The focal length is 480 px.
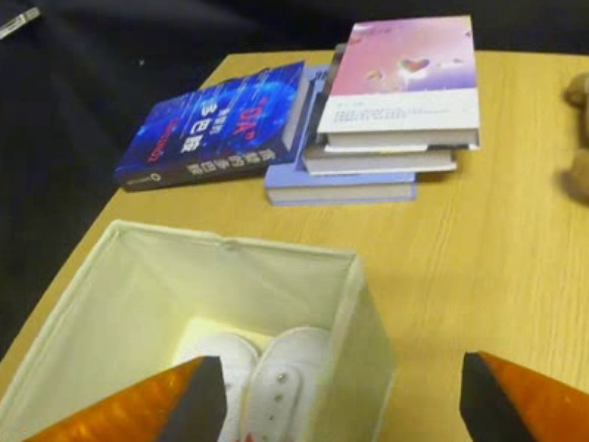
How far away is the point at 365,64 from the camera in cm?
52.0

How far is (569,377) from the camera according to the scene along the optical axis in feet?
1.050

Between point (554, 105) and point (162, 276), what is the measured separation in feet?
1.635

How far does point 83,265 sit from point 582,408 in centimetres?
32.5

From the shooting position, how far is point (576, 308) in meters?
0.355

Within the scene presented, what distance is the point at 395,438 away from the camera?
13.33 inches

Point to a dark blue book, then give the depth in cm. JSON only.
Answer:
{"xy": [215, 127], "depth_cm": 56.9}

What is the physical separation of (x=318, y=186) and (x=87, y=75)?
66.8 cm

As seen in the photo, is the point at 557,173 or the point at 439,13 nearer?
the point at 557,173

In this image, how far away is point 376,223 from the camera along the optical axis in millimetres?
488

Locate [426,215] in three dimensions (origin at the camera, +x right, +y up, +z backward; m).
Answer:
(0.132, 0.005, -0.475)

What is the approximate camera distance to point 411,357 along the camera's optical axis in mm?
381

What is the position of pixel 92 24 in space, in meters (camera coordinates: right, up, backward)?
(-0.417, 0.434, -0.830)

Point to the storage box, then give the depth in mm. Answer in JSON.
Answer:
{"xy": [333, 367], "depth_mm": 235}

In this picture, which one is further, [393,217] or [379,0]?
[379,0]

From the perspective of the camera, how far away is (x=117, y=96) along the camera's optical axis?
0.932m

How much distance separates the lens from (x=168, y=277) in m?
0.391

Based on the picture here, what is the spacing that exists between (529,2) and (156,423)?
2.389ft

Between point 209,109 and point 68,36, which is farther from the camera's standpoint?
point 68,36
